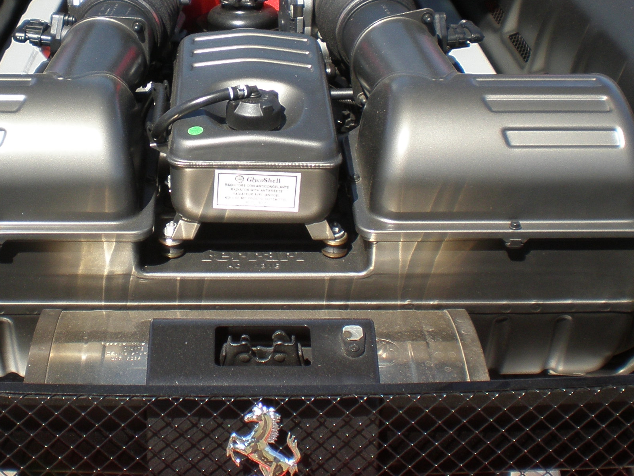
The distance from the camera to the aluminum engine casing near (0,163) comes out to 140 centimeters.
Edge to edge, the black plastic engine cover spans 19 centimeters.
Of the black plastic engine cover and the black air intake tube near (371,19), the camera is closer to the black plastic engine cover.
